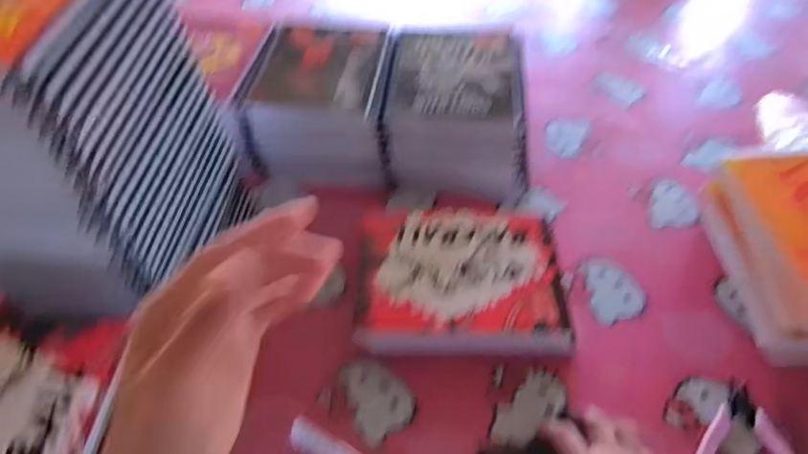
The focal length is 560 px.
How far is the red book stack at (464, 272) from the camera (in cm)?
57.8
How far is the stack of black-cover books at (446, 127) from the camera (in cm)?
72.2
